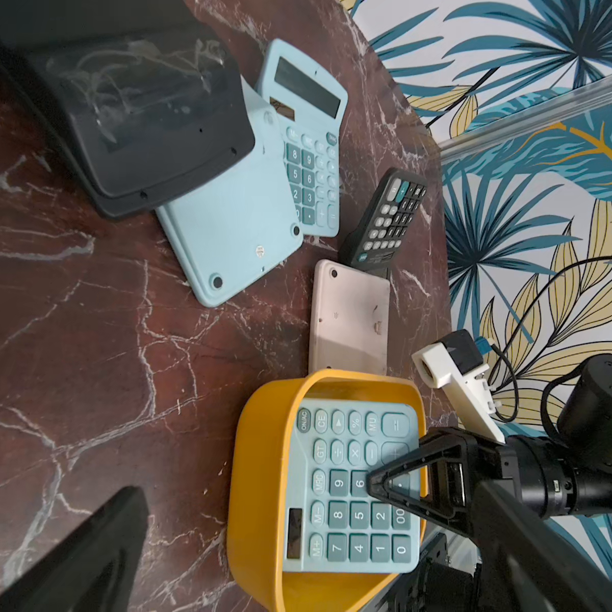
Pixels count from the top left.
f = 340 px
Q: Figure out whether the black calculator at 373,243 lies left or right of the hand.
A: Right
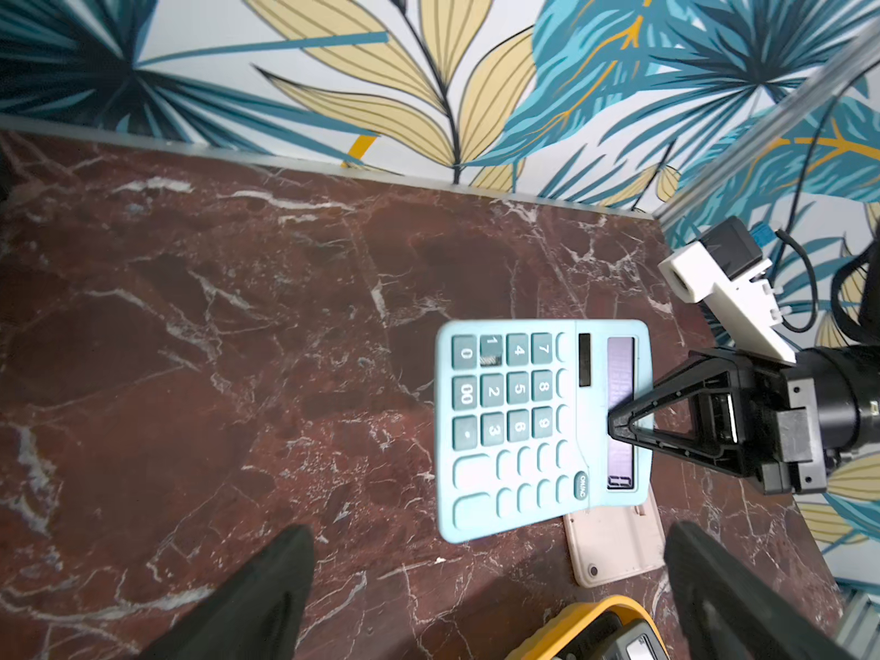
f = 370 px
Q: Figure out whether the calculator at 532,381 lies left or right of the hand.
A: Right
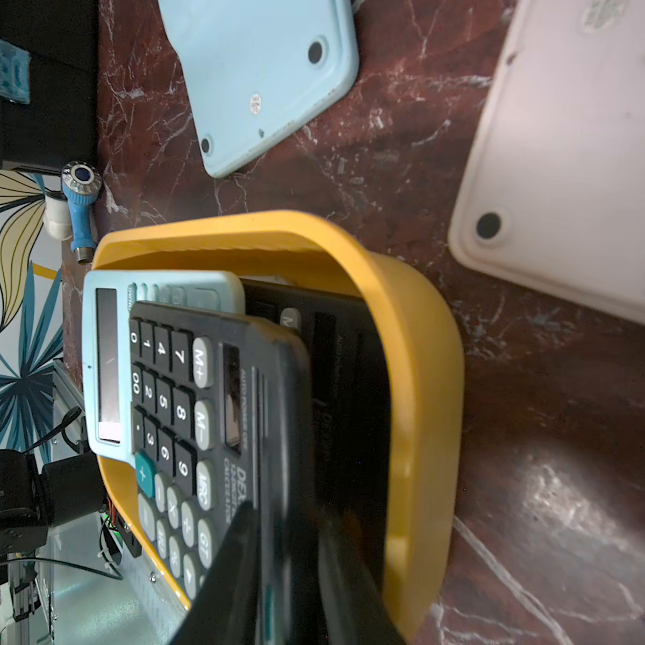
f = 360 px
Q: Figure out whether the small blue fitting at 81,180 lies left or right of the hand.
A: Left
